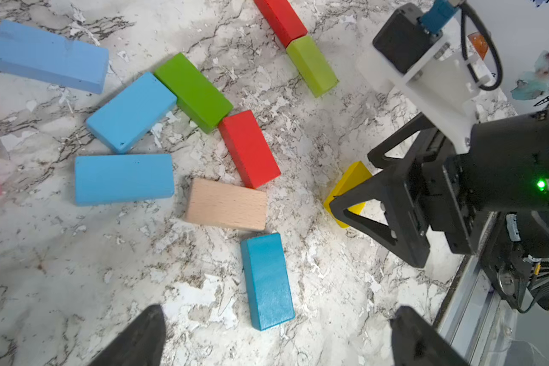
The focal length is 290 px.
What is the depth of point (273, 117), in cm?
27.7
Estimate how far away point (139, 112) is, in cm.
20.6
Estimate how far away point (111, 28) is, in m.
0.229
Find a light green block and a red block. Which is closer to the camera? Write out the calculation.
Light green block: at (308, 58), depth ~ 30.2 cm
Red block: at (240, 131), depth ~ 23.9 cm
Comparison: 23.9 < 30.2
Closer: red block
